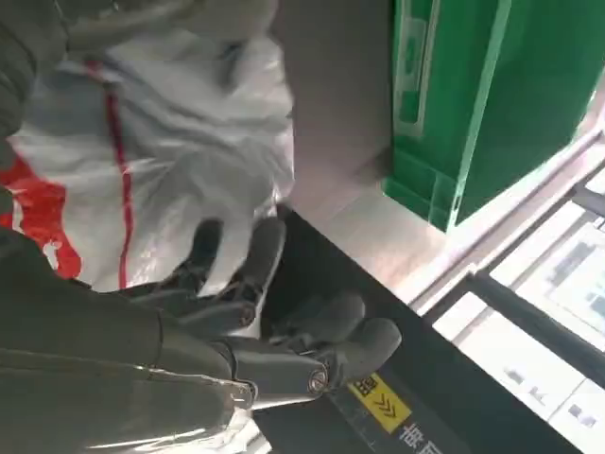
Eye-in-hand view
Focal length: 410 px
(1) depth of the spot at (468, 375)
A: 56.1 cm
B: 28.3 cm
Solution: B
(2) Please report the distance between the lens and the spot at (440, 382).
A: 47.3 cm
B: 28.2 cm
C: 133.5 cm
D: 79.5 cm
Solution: B
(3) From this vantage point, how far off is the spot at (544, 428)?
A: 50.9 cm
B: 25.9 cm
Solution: B
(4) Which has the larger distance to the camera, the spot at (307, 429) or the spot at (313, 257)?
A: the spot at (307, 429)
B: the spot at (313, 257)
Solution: B
